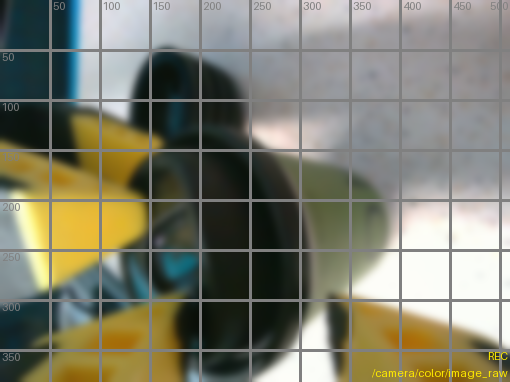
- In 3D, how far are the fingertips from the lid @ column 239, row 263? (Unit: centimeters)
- Roughly 2.0 cm
